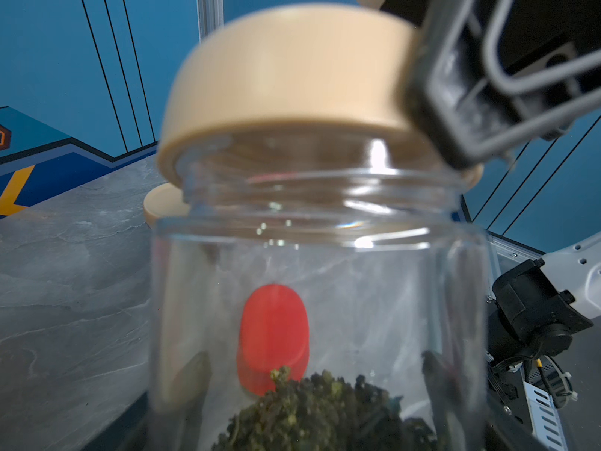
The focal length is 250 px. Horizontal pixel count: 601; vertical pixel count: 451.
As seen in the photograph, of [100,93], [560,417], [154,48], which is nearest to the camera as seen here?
[560,417]

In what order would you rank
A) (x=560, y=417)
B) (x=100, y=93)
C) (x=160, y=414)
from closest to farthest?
(x=160, y=414), (x=560, y=417), (x=100, y=93)

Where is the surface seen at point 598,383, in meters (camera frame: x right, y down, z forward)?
(0.456, 0.226, 0.360)

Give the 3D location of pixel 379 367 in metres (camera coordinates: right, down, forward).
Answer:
(0.016, 0.026, 0.050)

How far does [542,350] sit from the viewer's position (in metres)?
0.282

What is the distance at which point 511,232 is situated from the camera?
56.2cm

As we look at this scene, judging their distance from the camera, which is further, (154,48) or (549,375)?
(154,48)

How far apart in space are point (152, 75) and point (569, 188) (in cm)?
89.8

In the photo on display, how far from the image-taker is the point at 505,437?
0.184 ft

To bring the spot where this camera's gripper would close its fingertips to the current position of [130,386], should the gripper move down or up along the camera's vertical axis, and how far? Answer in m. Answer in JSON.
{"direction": "down", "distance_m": 0.116}

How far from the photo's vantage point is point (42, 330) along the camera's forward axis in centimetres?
32.0

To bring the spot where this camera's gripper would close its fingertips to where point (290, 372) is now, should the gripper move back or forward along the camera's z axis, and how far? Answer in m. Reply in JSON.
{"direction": "back", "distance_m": 0.046}

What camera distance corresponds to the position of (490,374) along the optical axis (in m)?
0.345

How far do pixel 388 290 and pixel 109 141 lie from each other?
26.20 inches

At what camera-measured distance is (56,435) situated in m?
0.257

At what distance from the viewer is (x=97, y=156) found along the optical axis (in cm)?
53.6

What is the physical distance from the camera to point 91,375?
11.58 inches

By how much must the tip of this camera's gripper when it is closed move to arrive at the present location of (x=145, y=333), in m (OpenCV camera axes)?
(-0.200, 0.078, 0.236)

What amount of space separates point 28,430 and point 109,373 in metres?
0.065

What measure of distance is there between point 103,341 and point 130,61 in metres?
0.490

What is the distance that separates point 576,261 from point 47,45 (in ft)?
2.560

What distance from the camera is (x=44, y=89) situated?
42.7 cm

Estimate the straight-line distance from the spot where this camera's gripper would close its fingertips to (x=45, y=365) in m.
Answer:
0.360

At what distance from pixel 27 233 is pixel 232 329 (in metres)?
0.543

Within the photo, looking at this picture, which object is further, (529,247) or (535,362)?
(529,247)

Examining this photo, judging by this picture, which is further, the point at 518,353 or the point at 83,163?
the point at 83,163

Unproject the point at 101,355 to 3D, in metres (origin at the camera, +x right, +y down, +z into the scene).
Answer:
(-0.229, 0.141, 0.309)
